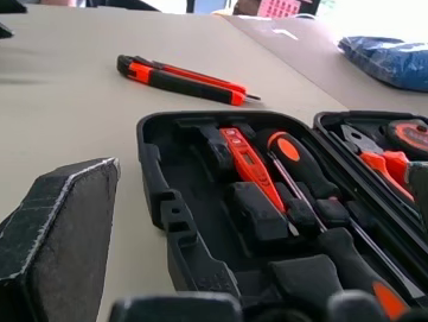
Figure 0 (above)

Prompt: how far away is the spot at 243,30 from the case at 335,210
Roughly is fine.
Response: The vector from the case at 335,210 to the spot at 243,30 has a length of 49 centimetres.

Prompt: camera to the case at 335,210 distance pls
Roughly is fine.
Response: From the viewpoint of this photo, the case at 335,210 is 29 centimetres away.

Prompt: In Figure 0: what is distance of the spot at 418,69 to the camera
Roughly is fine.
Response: The distance between the camera and the spot at 418,69 comes out to 57 centimetres.

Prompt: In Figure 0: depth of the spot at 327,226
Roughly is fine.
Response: The camera is separated from the spot at 327,226 by 28 centimetres.

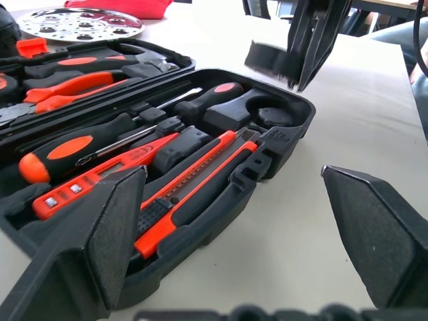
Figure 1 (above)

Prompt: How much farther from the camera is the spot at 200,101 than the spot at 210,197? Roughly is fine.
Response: The offset in depth of the spot at 200,101 relative to the spot at 210,197 is 9 centimetres.

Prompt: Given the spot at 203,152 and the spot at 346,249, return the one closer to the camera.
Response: Out of the spot at 203,152 and the spot at 346,249, closest to the camera is the spot at 346,249.

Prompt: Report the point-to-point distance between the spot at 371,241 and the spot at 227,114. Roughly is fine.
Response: The spot at 371,241 and the spot at 227,114 are 17 centimetres apart.

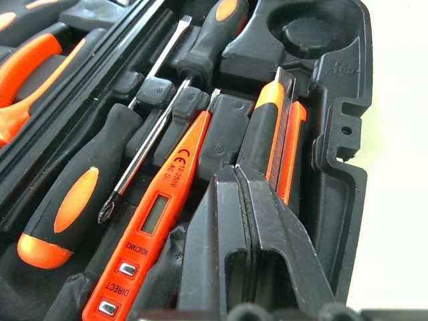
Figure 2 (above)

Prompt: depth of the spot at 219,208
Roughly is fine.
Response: The spot at 219,208 sits 7 centimetres from the camera.

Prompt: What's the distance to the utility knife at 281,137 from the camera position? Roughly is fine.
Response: The depth of the utility knife at 281,137 is 13 centimetres.

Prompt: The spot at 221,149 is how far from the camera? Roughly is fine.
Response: The camera is separated from the spot at 221,149 by 13 centimetres.

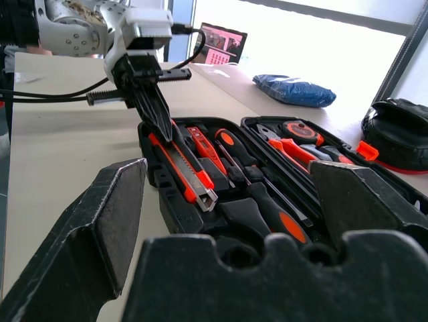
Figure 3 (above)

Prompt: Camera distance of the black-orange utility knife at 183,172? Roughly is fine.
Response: From the viewpoint of this photo, the black-orange utility knife at 183,172 is 25 centimetres away.

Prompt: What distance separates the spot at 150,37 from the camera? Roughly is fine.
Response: The spot at 150,37 sits 25 centimetres from the camera.

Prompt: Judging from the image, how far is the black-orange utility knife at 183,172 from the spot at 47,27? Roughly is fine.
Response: The actual distance between the black-orange utility knife at 183,172 and the spot at 47,27 is close to 21 centimetres.

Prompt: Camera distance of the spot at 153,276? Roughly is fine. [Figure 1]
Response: Seen from the camera, the spot at 153,276 lies at a depth of 12 centimetres.

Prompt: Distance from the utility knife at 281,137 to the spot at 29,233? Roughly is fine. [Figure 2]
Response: The straight-line distance between the spot at 29,233 and the utility knife at 281,137 is 12 centimetres.

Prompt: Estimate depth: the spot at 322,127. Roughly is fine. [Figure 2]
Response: The distance from the camera to the spot at 322,127 is 13 centimetres.

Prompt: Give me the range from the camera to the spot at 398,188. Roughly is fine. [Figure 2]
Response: The photo places the spot at 398,188 at a depth of 14 centimetres.

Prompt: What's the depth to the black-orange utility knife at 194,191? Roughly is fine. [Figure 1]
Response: The scene depth at the black-orange utility knife at 194,191 is 16 centimetres.

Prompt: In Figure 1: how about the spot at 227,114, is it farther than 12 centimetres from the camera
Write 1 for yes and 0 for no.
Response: 1

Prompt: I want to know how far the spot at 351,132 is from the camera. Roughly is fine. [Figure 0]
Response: The spot at 351,132 appears at a camera distance of 39 centimetres.

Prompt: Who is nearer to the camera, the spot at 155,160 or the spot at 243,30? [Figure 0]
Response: Looking at the spot at 155,160 and the spot at 243,30, what sits nearer the lens is the spot at 155,160.

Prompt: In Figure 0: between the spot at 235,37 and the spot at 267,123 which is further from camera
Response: Between the spot at 267,123 and the spot at 235,37, the one that lies farther from the camera is the spot at 235,37.

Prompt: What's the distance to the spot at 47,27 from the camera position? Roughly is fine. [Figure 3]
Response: Relative to the camera, the spot at 47,27 sits at a depth of 28 centimetres.

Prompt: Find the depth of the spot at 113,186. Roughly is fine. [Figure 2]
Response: Measured from the camera, the spot at 113,186 is 13 centimetres away.

